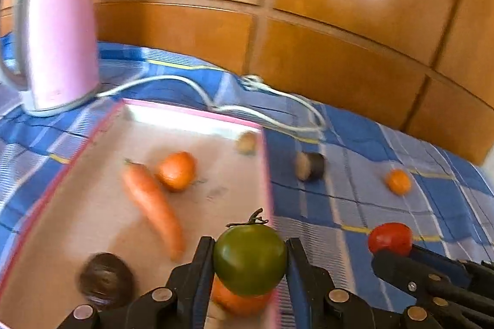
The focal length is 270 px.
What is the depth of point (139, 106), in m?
0.318
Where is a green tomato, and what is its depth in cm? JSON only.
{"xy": [249, 254], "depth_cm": 10.3}
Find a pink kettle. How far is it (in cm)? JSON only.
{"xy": [55, 77], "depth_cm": 27.6}
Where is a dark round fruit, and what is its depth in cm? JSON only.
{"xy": [105, 280], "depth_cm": 14.5}
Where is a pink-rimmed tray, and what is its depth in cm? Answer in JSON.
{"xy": [84, 215], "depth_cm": 19.9}
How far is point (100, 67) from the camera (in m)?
0.438
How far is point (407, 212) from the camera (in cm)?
31.6
